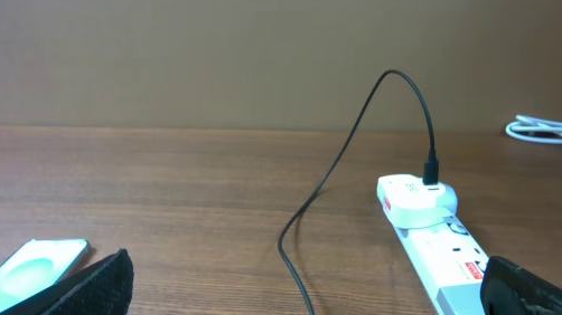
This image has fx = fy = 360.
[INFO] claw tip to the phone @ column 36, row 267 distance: 36 centimeters
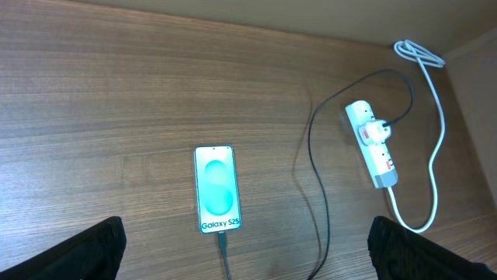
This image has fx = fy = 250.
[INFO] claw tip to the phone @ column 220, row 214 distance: 35 centimeters
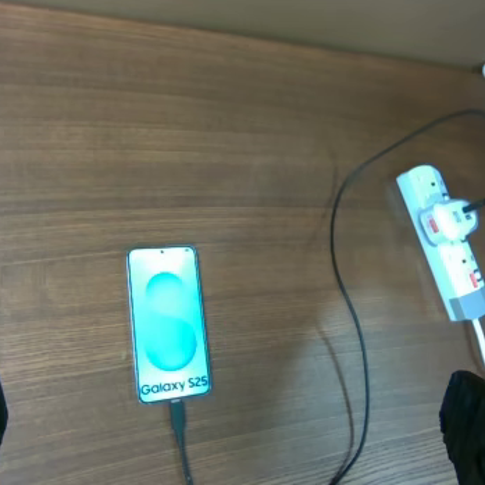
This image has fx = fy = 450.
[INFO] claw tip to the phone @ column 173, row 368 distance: 35 centimeters
